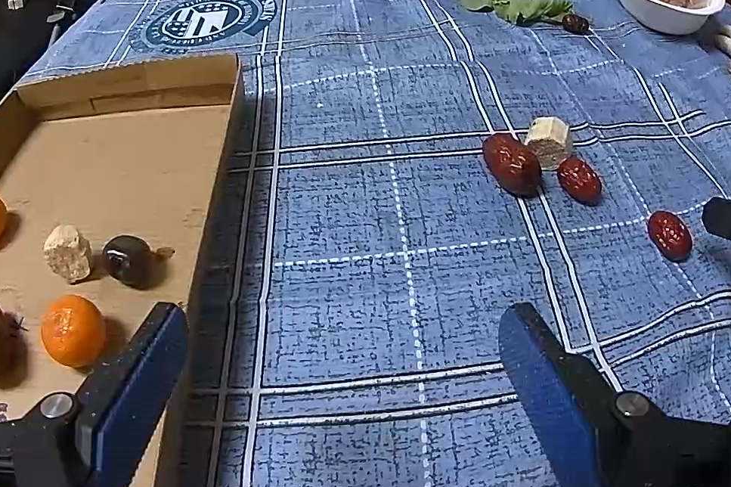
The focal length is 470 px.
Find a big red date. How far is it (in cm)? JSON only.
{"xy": [512, 165], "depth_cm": 24.9}
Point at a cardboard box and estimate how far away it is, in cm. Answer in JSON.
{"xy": [109, 152], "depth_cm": 29.8}
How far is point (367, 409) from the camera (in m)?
0.177
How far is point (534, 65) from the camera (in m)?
0.352
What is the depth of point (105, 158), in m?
0.292
